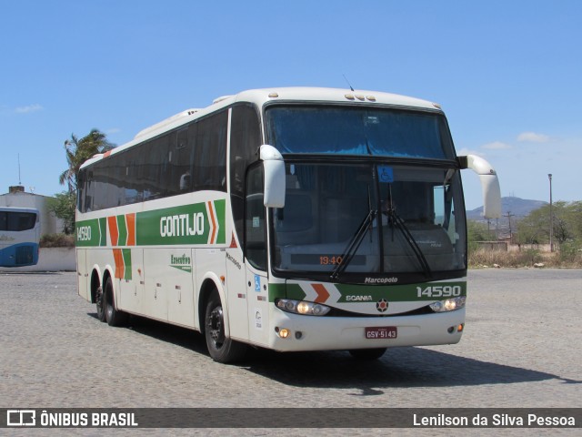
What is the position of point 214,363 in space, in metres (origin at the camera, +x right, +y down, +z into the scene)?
(-1.06, 2.01, 12.45)

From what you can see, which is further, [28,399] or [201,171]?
[201,171]

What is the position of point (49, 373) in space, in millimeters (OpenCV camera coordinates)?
(-3045, 1956, 11344)

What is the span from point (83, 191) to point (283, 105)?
11.9m

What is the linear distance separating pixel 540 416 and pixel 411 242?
293 cm

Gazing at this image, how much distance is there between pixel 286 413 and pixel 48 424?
2213mm

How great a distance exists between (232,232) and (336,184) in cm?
173

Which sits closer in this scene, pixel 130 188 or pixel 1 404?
pixel 1 404

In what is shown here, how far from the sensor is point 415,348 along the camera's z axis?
1483 cm

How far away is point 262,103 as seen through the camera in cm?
1091

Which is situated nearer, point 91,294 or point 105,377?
point 105,377

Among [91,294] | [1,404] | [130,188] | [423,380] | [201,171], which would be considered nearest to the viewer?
[1,404]

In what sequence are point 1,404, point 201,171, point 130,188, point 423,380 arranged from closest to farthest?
point 1,404 < point 423,380 < point 201,171 < point 130,188

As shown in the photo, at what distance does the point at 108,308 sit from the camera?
18781mm

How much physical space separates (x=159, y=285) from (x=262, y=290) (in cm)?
490

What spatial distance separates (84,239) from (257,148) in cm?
1137

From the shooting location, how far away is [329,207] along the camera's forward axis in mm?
10445

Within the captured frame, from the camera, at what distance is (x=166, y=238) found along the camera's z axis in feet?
48.1

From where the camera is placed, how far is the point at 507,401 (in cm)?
923

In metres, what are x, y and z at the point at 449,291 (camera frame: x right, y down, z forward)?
(1.93, 0.89, 10.93)

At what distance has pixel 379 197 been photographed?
10.7m

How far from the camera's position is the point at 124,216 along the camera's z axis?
17.4 m

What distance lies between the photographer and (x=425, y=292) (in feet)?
35.3
